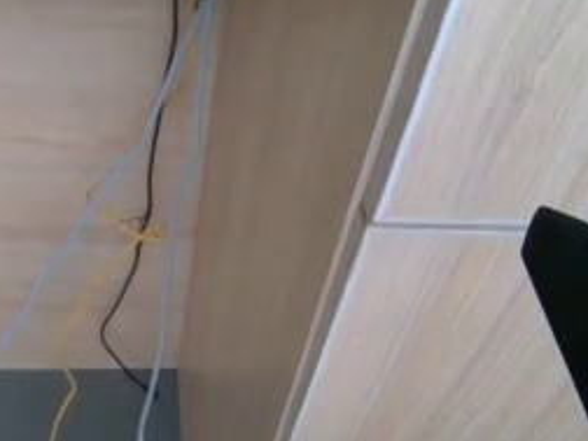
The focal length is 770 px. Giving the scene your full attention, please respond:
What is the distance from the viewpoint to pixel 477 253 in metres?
0.417

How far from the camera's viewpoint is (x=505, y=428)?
1.827 feet

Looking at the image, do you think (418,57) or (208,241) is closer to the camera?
(418,57)

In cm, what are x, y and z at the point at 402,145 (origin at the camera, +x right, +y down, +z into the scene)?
(4.7, -3.2, 35.2)

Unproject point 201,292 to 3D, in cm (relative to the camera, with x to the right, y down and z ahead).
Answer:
(-11.4, 9.1, 92.5)

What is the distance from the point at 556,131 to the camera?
361 millimetres

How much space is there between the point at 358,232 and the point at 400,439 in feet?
0.703

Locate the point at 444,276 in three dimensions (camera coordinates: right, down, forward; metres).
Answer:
(0.080, 0.032, 0.429)

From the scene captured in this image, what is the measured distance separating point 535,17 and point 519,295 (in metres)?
0.189

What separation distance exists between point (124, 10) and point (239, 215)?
0.274 meters

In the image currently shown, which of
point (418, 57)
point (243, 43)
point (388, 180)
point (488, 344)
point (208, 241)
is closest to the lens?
point (418, 57)

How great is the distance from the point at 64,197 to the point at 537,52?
2.442 feet

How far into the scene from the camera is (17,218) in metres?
0.972

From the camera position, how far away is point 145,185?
0.960 m

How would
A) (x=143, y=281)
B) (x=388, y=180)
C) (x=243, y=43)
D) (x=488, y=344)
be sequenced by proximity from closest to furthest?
(x=388, y=180) → (x=488, y=344) → (x=243, y=43) → (x=143, y=281)

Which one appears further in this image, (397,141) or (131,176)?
(131,176)

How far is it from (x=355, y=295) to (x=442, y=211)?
7.1cm

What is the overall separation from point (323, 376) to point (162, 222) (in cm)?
56.2

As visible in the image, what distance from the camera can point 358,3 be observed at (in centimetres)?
39.4

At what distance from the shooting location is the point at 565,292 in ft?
0.420

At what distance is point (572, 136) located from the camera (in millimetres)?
365

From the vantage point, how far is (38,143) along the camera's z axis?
0.896 m

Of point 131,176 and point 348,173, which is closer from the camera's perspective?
point 348,173
